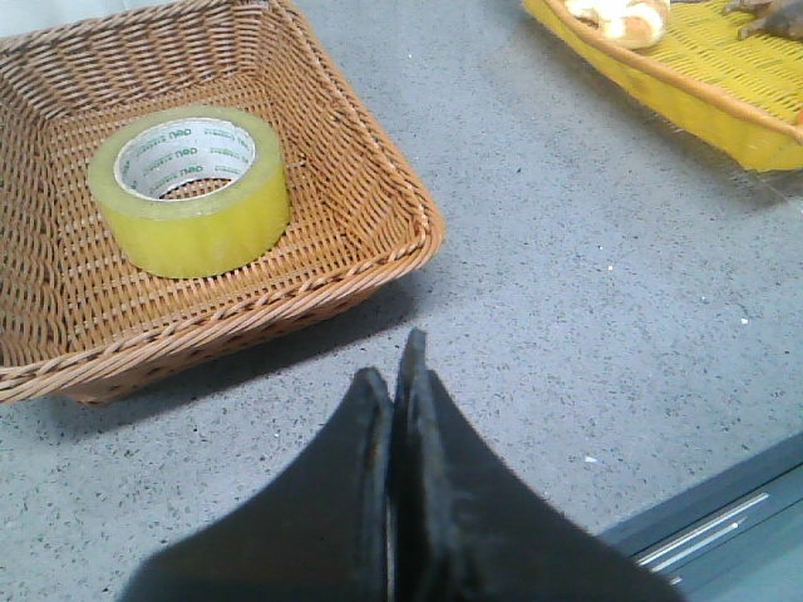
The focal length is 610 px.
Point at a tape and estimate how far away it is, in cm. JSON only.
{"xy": [205, 235], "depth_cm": 34.6}
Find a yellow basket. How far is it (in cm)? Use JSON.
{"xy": [709, 105], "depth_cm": 40.2}
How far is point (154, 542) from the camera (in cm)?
28.3
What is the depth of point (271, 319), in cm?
29.0
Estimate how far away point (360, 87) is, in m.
0.543
